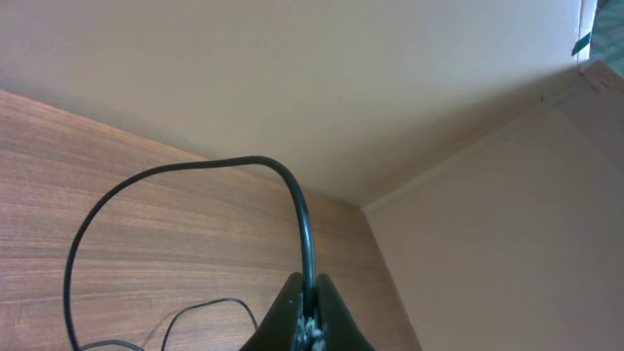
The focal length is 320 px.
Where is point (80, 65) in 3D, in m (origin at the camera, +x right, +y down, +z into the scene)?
(-0.322, -0.154, 0.434)

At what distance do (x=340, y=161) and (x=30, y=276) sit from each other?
25.70 inches

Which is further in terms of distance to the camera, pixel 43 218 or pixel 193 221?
pixel 193 221

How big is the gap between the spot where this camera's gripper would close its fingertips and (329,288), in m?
0.02

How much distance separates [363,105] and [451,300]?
0.63 m

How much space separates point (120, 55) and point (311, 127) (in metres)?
0.38

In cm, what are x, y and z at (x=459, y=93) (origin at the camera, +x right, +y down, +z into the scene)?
(35.6, -20.2, 76.1)

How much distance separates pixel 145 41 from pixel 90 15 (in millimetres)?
66

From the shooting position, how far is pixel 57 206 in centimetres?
38.8

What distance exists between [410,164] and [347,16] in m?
0.59

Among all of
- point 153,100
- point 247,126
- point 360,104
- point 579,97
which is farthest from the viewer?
point 579,97

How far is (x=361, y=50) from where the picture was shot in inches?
22.20

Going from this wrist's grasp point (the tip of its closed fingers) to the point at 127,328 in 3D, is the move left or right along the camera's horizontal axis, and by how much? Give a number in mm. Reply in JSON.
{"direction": "left", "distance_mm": 221}

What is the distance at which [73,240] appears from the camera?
38.1 cm

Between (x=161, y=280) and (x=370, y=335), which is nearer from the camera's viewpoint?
(x=161, y=280)

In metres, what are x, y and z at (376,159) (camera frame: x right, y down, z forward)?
(0.182, -0.049, 0.895)

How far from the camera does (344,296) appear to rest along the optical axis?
76.1cm

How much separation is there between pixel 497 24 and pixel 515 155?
0.43 metres

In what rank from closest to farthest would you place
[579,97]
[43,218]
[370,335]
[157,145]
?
[43,218], [157,145], [370,335], [579,97]

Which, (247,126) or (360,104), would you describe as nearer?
(247,126)

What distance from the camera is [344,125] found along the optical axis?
2.383 feet

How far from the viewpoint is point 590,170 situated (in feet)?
2.60

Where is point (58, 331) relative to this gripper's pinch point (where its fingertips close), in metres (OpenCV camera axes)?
(-0.264, 0.127, 0.231)

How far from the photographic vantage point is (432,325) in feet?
3.03

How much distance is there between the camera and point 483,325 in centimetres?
85.0

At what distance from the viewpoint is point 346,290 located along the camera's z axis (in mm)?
784

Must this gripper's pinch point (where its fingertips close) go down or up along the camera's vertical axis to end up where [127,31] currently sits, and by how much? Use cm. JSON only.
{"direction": "up", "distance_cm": 22.7}
